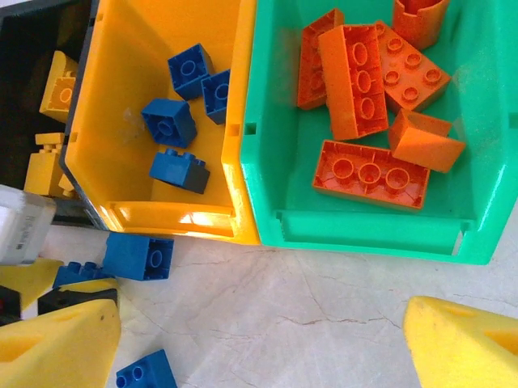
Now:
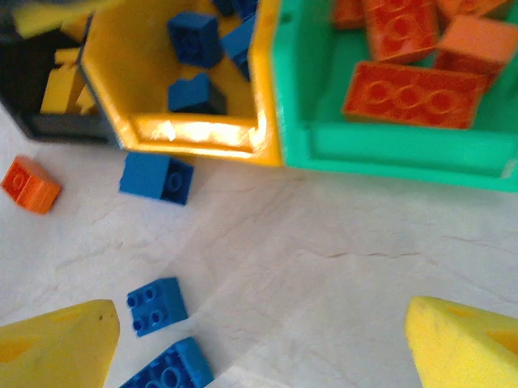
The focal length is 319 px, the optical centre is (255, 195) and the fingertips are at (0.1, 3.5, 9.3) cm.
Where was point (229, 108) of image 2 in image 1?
[207, 187]
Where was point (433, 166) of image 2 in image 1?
[393, 243]
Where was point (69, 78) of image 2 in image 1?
[49, 162]
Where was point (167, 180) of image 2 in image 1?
[149, 258]
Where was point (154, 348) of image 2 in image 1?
out of view
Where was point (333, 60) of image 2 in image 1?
[300, 135]
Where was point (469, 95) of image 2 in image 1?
[422, 174]
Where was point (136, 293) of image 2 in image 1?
[125, 371]
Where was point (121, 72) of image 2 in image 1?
[101, 165]
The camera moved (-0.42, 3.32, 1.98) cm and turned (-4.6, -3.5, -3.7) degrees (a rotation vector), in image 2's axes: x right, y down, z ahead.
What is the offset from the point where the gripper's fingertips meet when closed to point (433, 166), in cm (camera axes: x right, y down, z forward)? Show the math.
In image 1: (393, 243)
Lens distortion: small
With the camera's turn undone = (393, 243) rotated by (4.6, 3.5, 3.7) degrees = (413, 228)
Parallax in y = 228 - 166 = 62 px
Pixels from centre = 228 - 195 = 33 px
Depth = (focal length · move down - pixels from centre · move ahead) / parallax = (319 · 3.32 - 33 · 1.98) / 62 = (1059.08 - 65.34) / 62 = 993.74 / 62 = 16.0 cm
Right of the camera = (x - centre x) · depth / focal length = (433 - 255) · 16.0 / 319 = 8.9 cm
Down from the camera = (y - centre y) · depth / focal length = (166 - 195) · 16.0 / 319 = -1.5 cm
From the fingertips = (right, down, depth) - fingertips = (8.9, -1.5, 16.0) - (0.1, 3.5, 9.3) = (8.8, -5.0, 6.7) cm
Would closing now pinch that exact spot? no
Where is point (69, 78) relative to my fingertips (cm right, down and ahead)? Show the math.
In image 1: (49, 162)
Lens distortion: small
With the camera's turn undone = (49, 162) rotated by (4.6, 3.5, 3.7) degrees = (76, 125)
Parallax in y = 125 - 78 = 47 px
Pixels from centre = 125 - 195 = -70 px
Depth = (focal length · move down - pixels from centre · move ahead) / parallax = (319 · 3.32 - (-70) · 1.98) / 47 = (1059.08 - (-138.6)) / 47 = 1197.68 / 47 = 25.5 cm
Right of the camera ≈ -15.1 cm
Down from the camera ≈ -9.4 cm
From the fingertips = (right, down, depth) - fingertips = (-15.1, -9.4, 25.5) - (0.1, 3.5, 9.3) = (-15.2, -12.9, 16.2) cm
Would closing now pinch that exact spot? no
